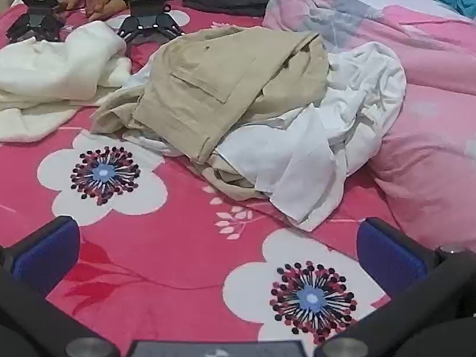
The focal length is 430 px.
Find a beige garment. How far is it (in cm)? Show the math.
Position in the image: (214, 80)
Opposite edges: (142, 128), (313, 33)
Apparent span = √((313 - 142)² + (128 - 33)²) = 196 px
Actual span ≈ 34.4 cm
Depth = focal length × actual span / apparent span = 430 × 34.4 / 196 = 75.5 cm
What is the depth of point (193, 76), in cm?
73.2
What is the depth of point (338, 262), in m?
0.598
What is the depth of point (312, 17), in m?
0.880
